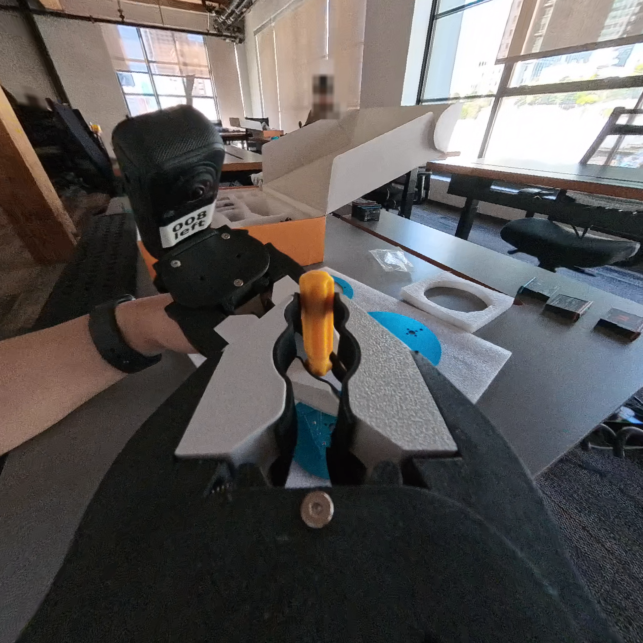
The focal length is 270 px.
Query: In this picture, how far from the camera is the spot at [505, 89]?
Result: 113.9 in or so.
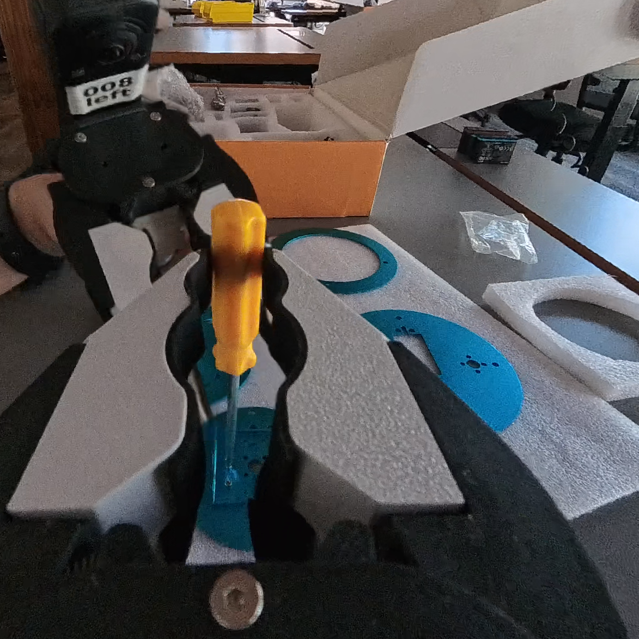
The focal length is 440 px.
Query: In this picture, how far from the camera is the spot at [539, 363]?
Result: 12.9 in or so.
